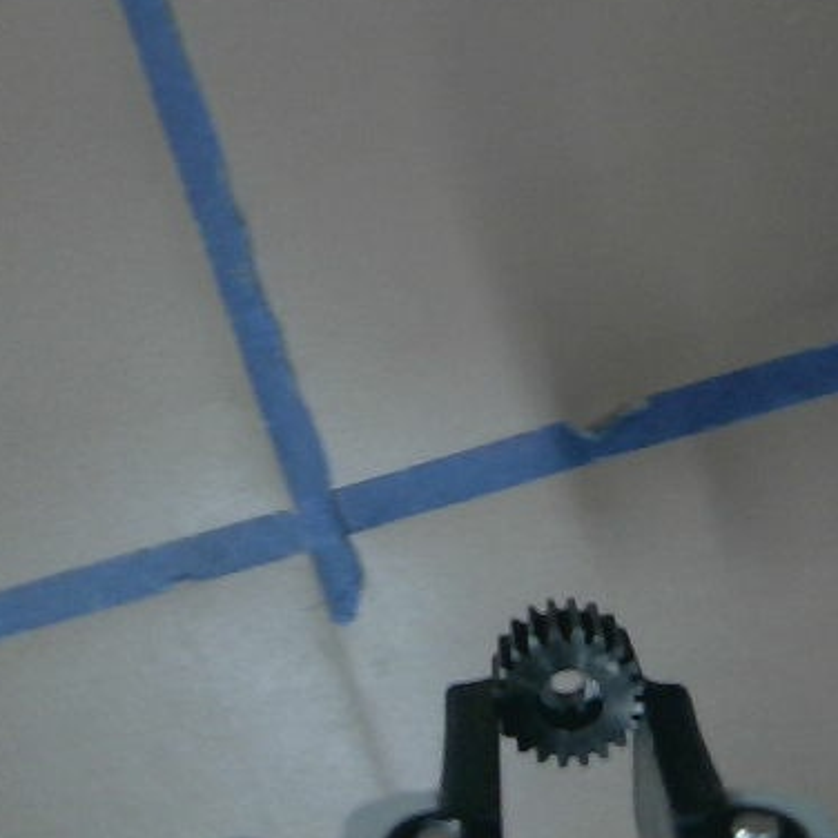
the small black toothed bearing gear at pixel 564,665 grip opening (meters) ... 0.02
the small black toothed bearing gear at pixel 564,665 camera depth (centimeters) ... 16
